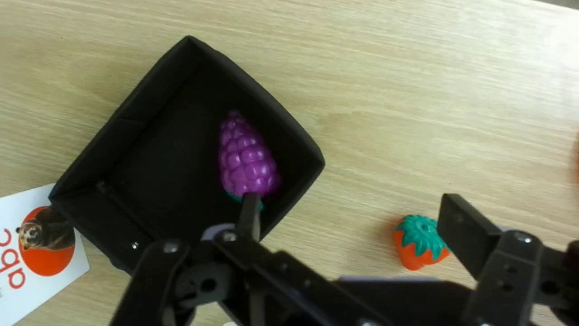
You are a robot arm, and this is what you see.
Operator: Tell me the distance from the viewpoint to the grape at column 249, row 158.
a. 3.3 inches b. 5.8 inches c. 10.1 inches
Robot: c.
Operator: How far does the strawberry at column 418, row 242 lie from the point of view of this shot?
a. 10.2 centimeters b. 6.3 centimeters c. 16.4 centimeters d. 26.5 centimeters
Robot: d.
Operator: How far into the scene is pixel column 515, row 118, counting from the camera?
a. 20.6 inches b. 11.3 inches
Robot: b.
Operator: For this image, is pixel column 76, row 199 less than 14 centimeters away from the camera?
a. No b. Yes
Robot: a.
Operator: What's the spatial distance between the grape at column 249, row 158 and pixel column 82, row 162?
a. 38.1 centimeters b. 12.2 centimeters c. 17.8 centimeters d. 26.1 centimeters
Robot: b.
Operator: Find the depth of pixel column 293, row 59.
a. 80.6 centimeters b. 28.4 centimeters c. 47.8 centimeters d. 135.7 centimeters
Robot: b.
